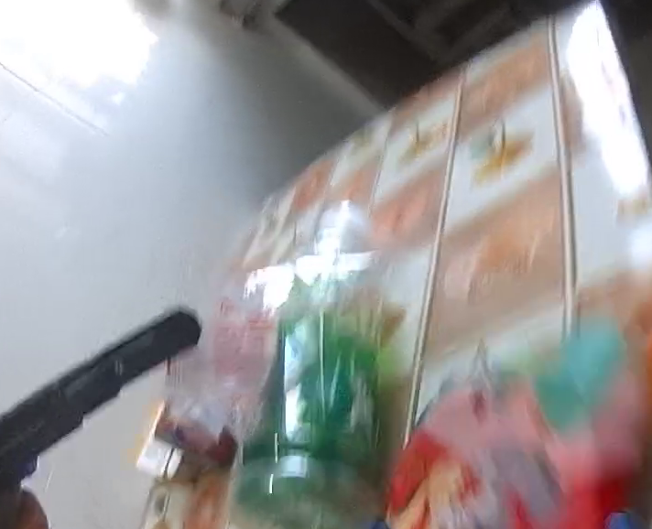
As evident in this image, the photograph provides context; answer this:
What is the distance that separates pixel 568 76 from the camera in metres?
0.39

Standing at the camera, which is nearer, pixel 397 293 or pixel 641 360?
pixel 641 360

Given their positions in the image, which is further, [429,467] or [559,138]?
[559,138]

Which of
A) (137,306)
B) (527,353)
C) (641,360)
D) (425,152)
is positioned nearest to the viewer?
(641,360)

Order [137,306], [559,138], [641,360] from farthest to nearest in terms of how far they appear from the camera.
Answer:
[137,306]
[559,138]
[641,360]

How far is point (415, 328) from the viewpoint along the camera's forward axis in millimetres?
366

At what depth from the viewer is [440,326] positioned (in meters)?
0.34

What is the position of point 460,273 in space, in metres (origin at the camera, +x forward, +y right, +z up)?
(0.356, 0.086, -0.005)

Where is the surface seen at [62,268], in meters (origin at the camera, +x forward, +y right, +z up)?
(0.707, -0.360, 0.014)

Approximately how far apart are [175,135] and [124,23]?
0.29m

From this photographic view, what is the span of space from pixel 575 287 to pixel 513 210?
3.88 inches

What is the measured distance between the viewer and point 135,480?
24.74 inches

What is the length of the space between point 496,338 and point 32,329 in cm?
58.6

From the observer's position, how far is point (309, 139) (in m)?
1.17

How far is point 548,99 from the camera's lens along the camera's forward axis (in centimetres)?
39.0

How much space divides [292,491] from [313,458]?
2.0 centimetres

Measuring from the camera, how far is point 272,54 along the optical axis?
122.4cm

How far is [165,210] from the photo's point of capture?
85.6 cm

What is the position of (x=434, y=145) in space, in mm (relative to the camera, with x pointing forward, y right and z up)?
(513, 95, 112)

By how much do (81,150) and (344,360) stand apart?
2.225 feet

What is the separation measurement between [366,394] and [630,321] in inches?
5.91

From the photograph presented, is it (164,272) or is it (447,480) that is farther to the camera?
(164,272)

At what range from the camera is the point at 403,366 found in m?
0.35
